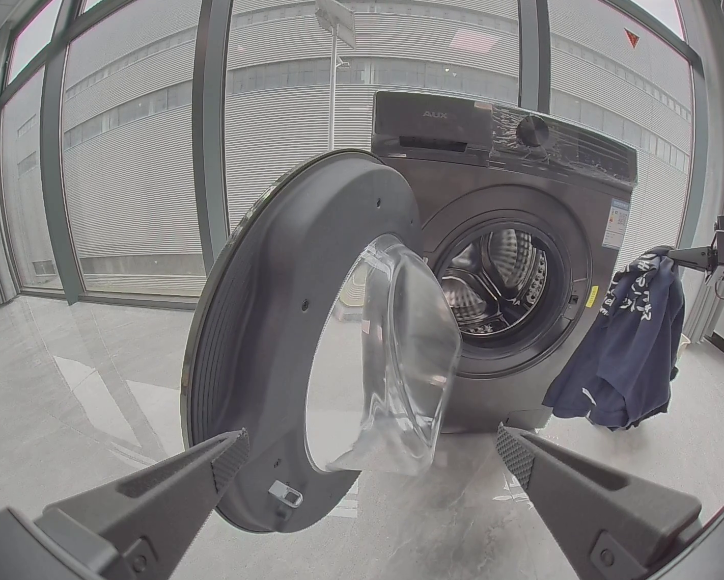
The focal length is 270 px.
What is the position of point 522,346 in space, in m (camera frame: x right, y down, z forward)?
(0.388, 0.135, 0.568)

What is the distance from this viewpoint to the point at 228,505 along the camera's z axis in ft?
0.448

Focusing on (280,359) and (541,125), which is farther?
(541,125)

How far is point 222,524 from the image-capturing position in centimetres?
42.8

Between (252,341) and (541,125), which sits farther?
(541,125)

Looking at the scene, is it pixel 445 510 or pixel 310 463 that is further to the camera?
pixel 445 510

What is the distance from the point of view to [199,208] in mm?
1103

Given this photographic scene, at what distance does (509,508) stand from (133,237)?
2144mm

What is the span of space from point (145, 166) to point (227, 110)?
58.0cm

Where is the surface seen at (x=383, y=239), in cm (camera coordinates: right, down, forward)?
(2.2, -5.3, 27.2)

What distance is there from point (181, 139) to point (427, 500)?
5.776 feet

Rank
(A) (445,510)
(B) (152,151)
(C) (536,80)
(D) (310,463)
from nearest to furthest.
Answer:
(D) (310,463), (A) (445,510), (C) (536,80), (B) (152,151)

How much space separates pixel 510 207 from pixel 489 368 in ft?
1.257

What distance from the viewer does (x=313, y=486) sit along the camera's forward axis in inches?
8.70

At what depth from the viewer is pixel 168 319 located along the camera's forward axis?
1281 millimetres

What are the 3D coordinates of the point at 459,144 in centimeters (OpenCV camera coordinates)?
(17.0, -25.7, 41.6)

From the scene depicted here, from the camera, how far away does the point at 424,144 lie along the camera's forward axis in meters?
0.427

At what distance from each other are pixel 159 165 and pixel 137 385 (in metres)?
1.113

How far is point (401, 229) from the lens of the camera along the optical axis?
1.060 feet

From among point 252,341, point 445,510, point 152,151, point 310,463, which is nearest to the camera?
point 252,341

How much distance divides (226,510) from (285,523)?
0.075 meters

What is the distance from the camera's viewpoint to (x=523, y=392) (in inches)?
24.22

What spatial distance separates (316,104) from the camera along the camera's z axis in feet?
3.437
